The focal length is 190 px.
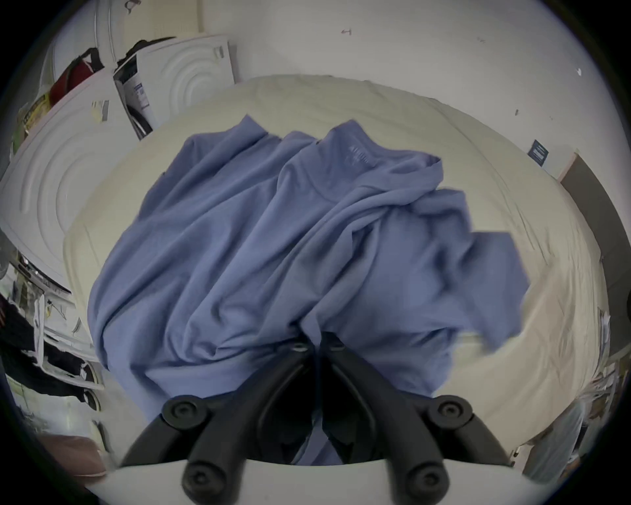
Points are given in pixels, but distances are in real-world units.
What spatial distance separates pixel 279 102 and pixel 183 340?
45.6cm

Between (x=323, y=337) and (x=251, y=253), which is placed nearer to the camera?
(x=323, y=337)

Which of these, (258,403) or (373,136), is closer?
(258,403)

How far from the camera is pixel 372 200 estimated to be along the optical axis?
5.51 inches

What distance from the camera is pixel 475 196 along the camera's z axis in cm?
18.0

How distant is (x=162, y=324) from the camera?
124 mm

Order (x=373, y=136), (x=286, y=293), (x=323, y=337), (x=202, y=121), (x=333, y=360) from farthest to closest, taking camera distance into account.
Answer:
(x=202, y=121), (x=373, y=136), (x=286, y=293), (x=323, y=337), (x=333, y=360)

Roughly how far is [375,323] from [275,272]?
79mm

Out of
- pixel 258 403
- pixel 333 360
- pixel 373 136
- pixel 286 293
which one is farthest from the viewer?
pixel 373 136

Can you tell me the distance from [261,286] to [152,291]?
0.118 metres

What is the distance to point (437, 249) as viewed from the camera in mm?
135

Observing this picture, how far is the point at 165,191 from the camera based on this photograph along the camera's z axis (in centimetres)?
17.2

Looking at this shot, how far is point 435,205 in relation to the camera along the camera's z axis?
0.484 ft

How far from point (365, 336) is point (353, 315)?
0.018m

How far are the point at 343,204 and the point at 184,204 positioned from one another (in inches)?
6.45

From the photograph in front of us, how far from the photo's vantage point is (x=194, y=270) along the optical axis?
0.450 ft

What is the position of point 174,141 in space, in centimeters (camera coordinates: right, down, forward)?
(-28.7, -22.6, 26.3)

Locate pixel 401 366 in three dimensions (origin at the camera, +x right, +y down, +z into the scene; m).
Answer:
(0.063, 0.082, 0.111)

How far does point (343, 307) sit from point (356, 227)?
0.059 metres

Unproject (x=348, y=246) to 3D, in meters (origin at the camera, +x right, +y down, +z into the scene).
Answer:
(0.024, -0.005, 0.133)

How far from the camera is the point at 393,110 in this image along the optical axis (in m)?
0.318

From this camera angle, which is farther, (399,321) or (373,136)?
(373,136)

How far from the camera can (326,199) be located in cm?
15.7
